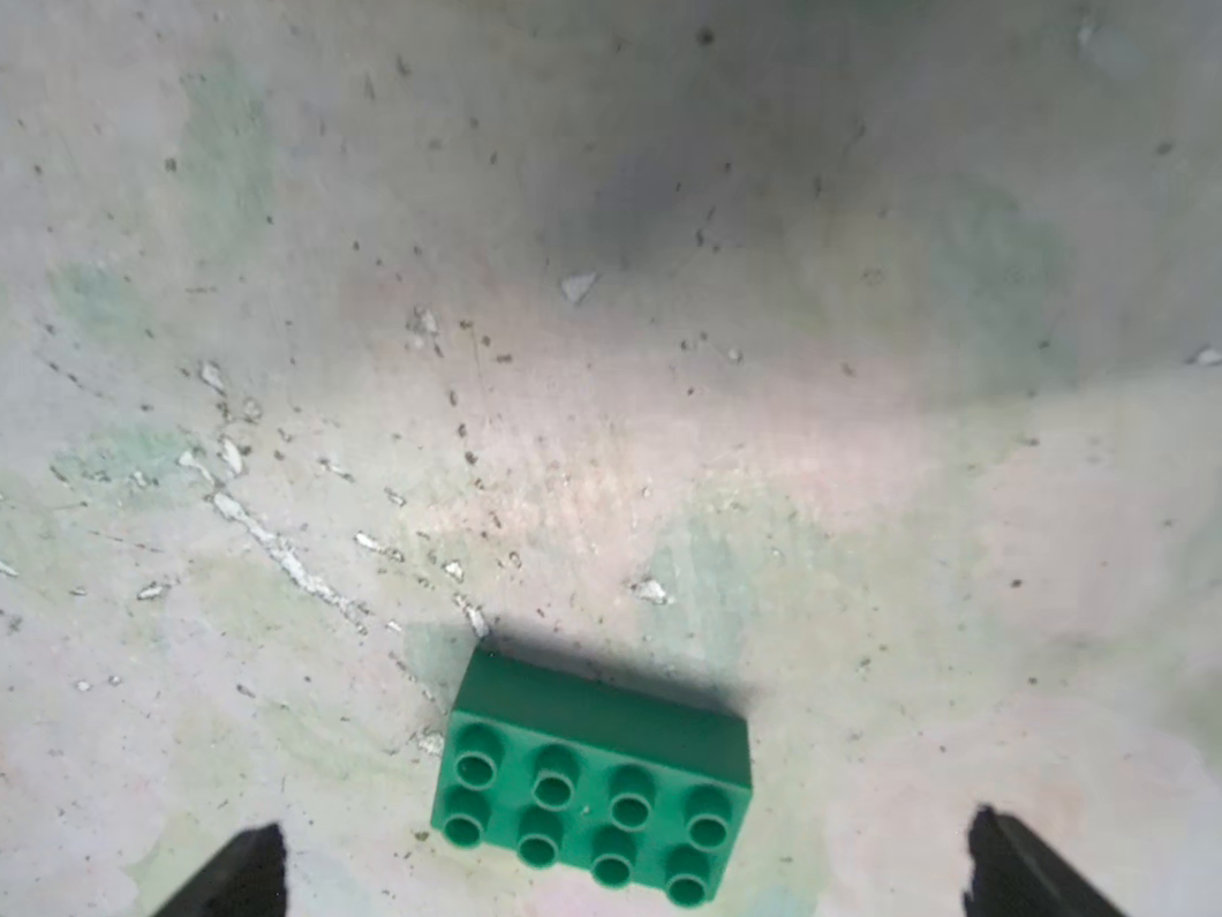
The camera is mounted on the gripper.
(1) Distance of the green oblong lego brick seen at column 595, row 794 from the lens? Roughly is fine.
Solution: 16 cm
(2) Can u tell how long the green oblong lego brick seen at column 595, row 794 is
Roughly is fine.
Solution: 6 cm
